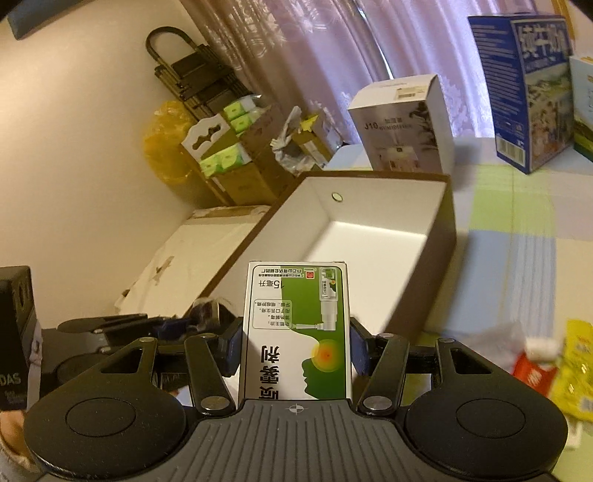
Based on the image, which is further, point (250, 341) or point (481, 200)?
point (481, 200)

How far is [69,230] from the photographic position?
1127 mm

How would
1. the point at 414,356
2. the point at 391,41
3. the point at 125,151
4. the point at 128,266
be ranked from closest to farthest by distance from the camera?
the point at 414,356, the point at 391,41, the point at 125,151, the point at 128,266

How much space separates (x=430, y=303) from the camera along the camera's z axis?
29.9 cm

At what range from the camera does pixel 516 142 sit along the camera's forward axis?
33.1 centimetres

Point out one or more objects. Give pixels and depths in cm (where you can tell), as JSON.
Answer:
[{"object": "green-and-white spray carton", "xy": [297, 334], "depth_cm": 11.6}, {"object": "red packet", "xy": [533, 374]}, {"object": "grey box", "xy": [404, 121], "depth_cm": 35.0}, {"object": "yellow pouch", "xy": [576, 370]}]

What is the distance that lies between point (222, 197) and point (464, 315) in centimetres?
130.9

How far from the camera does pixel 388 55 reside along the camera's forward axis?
3.393 ft

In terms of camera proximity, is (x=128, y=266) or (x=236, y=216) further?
(x=128, y=266)

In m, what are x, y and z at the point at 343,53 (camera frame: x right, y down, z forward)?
(0.247, -1.072, 1.152)

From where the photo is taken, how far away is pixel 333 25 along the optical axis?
40.55 inches

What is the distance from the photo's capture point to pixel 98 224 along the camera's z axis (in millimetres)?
1243

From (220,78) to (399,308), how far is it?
190.5 cm

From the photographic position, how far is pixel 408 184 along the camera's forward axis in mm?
331

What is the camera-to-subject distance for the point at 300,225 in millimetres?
459

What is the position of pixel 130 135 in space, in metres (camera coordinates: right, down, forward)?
(-0.946, -0.691, 1.257)

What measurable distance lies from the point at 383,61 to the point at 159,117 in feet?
3.988

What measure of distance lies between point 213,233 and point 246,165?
15.35 inches
